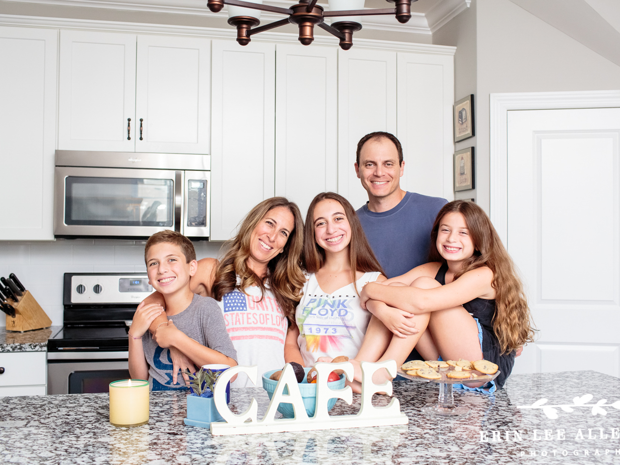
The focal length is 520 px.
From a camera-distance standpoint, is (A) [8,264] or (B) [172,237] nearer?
(B) [172,237]

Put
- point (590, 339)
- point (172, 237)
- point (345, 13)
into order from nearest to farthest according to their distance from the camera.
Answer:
point (345, 13)
point (172, 237)
point (590, 339)

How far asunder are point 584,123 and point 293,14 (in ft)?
6.80

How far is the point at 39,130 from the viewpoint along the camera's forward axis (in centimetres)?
278

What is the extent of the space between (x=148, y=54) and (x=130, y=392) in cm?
230

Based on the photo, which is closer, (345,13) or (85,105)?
(345,13)

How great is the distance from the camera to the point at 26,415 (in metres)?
1.09

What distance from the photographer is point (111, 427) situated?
1026mm

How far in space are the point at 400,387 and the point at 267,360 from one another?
1.63 ft

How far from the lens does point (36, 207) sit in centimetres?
277

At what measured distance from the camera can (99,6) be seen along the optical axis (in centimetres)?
312

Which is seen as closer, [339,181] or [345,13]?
[345,13]

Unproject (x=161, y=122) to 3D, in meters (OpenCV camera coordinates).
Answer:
(-0.81, -0.60, 2.86)

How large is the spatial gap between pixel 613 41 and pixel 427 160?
111 cm

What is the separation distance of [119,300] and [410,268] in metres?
1.81

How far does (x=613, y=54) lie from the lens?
2.70 metres

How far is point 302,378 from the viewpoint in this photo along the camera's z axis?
112cm

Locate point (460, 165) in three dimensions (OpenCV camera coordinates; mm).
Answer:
(877, -390, 3016)

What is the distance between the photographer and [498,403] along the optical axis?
1.18 metres

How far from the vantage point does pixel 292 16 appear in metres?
1.38

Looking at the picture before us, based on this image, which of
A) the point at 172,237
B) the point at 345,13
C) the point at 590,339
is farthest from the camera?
the point at 590,339

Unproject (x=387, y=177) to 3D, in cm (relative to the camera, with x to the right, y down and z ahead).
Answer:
(33, -23, 219)

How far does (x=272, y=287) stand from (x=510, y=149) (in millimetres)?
1750
